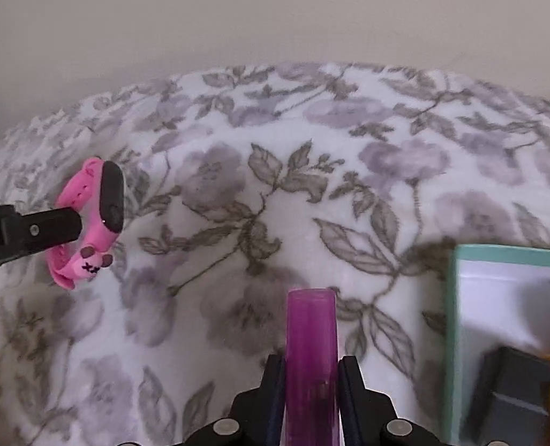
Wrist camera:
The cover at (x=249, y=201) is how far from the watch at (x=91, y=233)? 13.2 centimeters
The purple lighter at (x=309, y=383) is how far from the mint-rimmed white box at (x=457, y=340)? 8.0 centimeters
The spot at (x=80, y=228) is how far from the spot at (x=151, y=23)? 35.8 centimeters
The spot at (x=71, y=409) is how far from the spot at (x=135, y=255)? 13.1 centimeters
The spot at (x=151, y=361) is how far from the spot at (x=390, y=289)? 16.0 centimeters
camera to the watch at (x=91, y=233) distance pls 13.4 centimeters
